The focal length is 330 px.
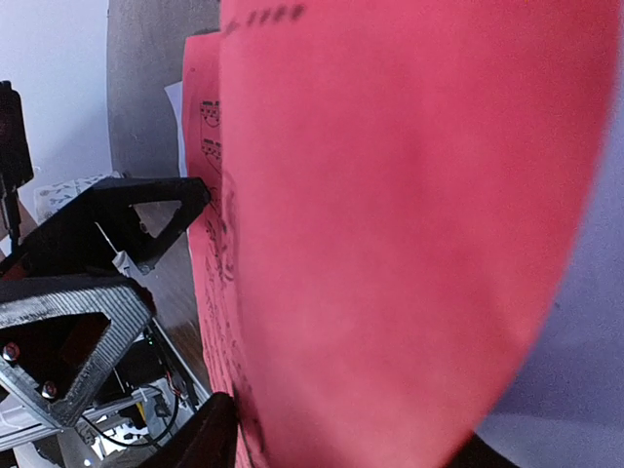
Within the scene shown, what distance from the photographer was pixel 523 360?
6.9 centimetres

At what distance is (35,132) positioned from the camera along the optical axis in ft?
1.23

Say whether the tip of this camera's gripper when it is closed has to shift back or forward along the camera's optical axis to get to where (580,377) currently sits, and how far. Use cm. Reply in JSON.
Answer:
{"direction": "back", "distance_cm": 3.5}

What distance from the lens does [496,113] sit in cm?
6.1

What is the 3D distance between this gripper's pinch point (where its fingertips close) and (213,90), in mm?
144

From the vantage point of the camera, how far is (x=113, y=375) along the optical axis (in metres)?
0.34

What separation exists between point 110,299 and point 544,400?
0.13 m

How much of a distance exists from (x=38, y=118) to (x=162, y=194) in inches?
17.18

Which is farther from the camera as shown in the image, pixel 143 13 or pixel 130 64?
pixel 130 64

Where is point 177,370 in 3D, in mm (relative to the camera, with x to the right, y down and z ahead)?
(-170, 171, 357)

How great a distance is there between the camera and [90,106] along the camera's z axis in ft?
1.40

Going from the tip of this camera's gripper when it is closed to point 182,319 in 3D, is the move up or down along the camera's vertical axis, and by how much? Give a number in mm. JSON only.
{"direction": "down", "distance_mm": 30}

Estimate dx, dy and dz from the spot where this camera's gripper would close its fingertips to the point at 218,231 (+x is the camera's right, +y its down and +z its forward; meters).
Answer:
(-0.052, -0.055, 0.073)

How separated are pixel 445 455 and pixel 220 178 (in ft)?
0.47

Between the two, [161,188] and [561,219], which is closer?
[561,219]

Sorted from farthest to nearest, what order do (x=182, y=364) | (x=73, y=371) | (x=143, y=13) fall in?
(x=182, y=364)
(x=143, y=13)
(x=73, y=371)

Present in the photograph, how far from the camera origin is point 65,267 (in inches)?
5.57

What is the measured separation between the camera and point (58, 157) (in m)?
0.41

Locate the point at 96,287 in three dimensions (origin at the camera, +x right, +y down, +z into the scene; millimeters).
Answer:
(-66, 17, 83)

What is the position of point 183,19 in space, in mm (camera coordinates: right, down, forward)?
(-81, -130, 162)

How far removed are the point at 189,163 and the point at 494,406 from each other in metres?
0.19

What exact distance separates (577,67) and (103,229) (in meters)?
0.23

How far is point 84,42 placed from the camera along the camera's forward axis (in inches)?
14.93

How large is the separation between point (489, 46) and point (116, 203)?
0.19m

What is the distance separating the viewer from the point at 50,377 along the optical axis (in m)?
0.09

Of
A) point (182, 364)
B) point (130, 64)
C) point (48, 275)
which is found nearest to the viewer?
point (48, 275)

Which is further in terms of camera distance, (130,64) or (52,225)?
(130,64)
